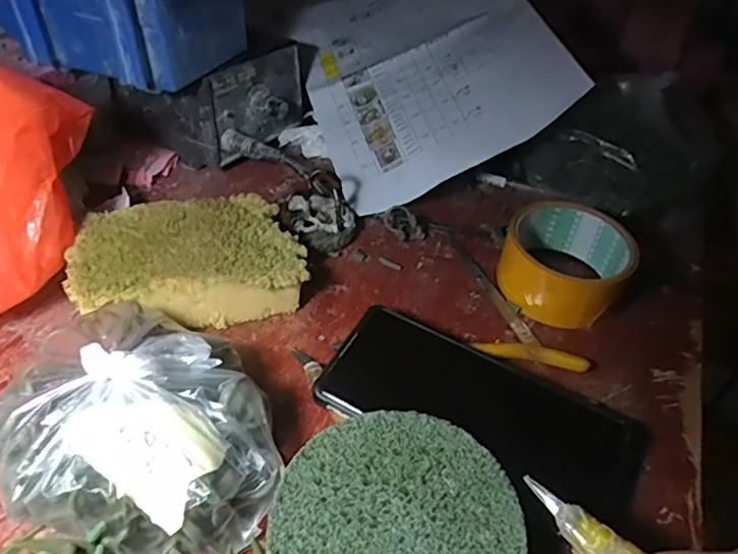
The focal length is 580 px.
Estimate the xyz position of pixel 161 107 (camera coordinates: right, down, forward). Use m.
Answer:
(-0.175, -0.143, 0.492)

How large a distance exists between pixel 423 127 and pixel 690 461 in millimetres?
316

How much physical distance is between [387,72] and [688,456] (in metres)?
0.394

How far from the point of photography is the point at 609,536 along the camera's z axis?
0.236 m

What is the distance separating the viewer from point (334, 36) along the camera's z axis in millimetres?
601

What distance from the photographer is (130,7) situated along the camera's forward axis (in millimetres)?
383

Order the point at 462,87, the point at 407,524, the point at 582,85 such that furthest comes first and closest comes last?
the point at 462,87 > the point at 582,85 > the point at 407,524

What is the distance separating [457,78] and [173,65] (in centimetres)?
23.9

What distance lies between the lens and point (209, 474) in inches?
9.78

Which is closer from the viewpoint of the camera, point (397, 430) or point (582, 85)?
point (397, 430)

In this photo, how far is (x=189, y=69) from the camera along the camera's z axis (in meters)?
0.426

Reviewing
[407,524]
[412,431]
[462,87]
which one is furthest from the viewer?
[462,87]

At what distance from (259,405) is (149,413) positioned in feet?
0.171

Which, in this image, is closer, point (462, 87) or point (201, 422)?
point (201, 422)

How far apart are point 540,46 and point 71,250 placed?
0.391 metres

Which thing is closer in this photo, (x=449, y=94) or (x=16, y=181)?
(x=16, y=181)

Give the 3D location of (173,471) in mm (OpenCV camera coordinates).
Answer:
(-83, 82, 248)

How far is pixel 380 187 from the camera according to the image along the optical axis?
48.2cm

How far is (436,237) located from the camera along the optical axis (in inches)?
18.35

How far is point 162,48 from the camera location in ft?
1.303

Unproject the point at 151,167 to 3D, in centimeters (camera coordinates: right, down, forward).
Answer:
(-18.2, -9.1, 48.8)

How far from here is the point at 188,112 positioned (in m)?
0.476

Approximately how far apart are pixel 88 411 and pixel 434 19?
479mm
